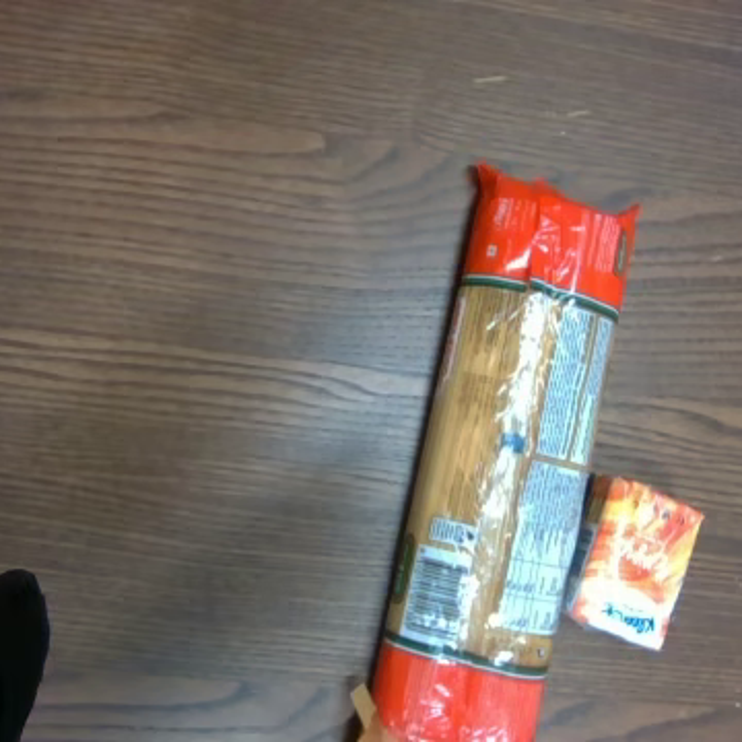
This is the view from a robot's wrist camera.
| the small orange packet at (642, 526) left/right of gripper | Right |
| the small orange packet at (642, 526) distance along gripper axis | 195 mm |
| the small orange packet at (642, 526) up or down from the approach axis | Down |
